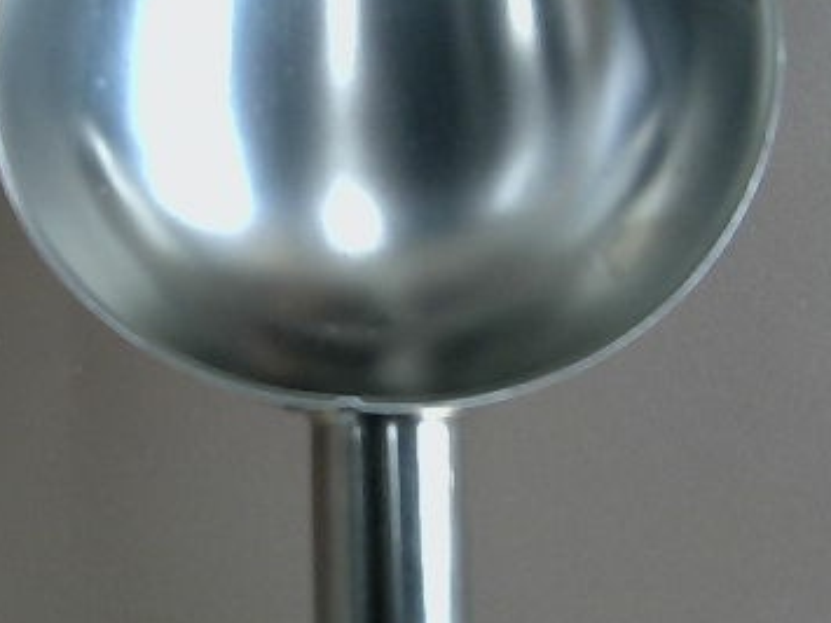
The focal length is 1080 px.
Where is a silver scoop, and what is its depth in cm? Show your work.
Pixel: (378, 48)
Endpoints: (64, 276), (698, 276)
Apparent span = 698 − 64 = 634 px
Physical span ≈ 8.7 cm
Depth = focal length × physical span ÷ apparent span = 1080 × 8.7 ÷ 634 = 14.8 cm
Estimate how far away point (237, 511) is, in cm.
26.6
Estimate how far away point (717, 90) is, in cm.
16.9
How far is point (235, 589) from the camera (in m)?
0.269
